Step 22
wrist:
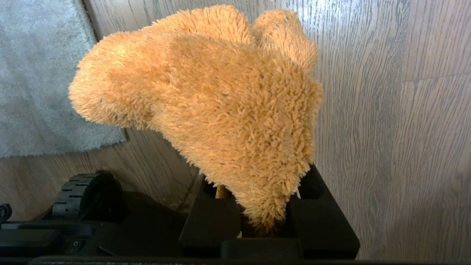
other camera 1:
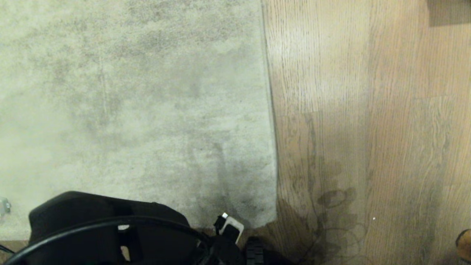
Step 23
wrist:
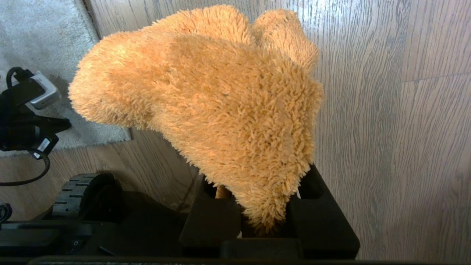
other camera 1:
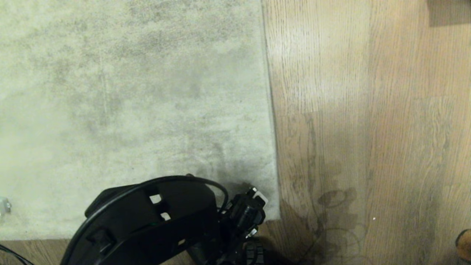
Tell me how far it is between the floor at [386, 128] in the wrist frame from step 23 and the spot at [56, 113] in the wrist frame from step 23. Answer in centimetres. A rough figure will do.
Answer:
66
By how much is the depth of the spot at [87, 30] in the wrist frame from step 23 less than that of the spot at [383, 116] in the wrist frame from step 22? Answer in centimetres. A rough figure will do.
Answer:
6
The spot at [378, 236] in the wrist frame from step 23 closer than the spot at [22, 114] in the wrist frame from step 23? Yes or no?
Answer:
No
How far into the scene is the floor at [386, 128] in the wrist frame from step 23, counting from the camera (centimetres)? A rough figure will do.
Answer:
48
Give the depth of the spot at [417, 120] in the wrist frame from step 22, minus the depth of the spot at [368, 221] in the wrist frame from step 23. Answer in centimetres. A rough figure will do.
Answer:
-10
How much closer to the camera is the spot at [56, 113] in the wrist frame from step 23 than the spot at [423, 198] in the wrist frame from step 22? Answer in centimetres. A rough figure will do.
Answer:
8
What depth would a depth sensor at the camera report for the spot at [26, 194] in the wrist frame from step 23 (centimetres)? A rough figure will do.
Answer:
56
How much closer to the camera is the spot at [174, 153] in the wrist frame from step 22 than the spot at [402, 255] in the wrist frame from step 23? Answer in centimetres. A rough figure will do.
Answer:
9
